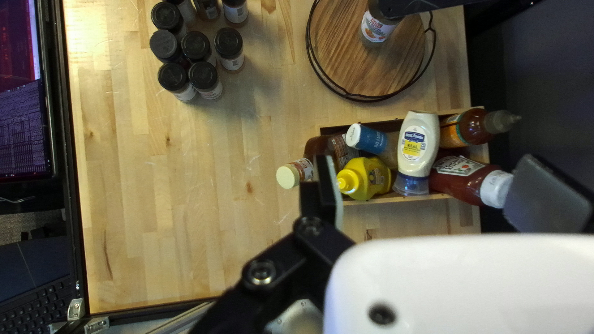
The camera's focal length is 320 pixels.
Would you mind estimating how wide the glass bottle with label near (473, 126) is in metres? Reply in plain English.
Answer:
A gripper closing on the glass bottle with label near (473, 126) needs an opening of about 0.054 meters.
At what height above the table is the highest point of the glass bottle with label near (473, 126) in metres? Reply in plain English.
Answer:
Measured up from the table, the highest point of the glass bottle with label near (473, 126) is at 0.223 meters.
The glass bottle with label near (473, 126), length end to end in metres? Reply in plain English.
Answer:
Measured along its longest side, the glass bottle with label near (473, 126) is about 0.117 meters.
